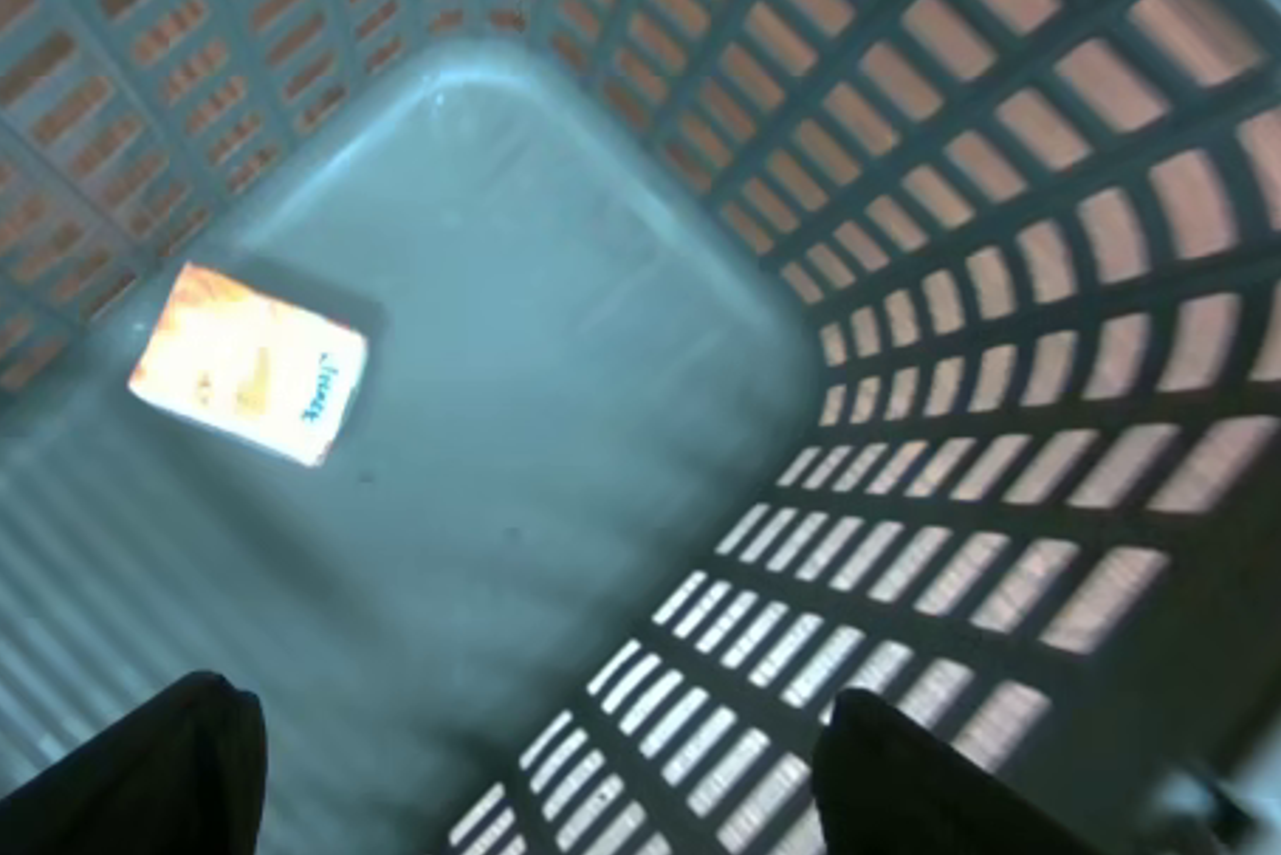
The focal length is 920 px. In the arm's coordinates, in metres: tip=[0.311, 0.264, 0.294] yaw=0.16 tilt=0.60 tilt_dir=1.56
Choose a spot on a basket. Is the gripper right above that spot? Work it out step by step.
Basket: at (847, 218)
Spot straight below the gripper: (451, 585)
Gap right in the picture ≈ 0.133 m
Gap up in the picture ≈ 0.130 m
Picture right, in the arm's axes = (cos(yaw), sin(yaw)) = (cos(0.16), sin(0.16)) = (0.987, 0.159)
Picture up, in the arm's axes = (-sin(yaw), cos(yaw)) = (-0.159, 0.987)
Move = gap right × picture right + gap up × picture up = 0.133 × (0.987, 0.159) + 0.130 × (-0.159, 0.987) = (0.111, 0.149) m
New position = tip + move = (0.311, 0.264) + (0.111, 0.149) = (0.422, 0.413) m
Length of the move = √(0.111² + 0.149²) = 0.186 m
Lined up (within 0.02 m)? 0.186 ≥ 0.02, so no
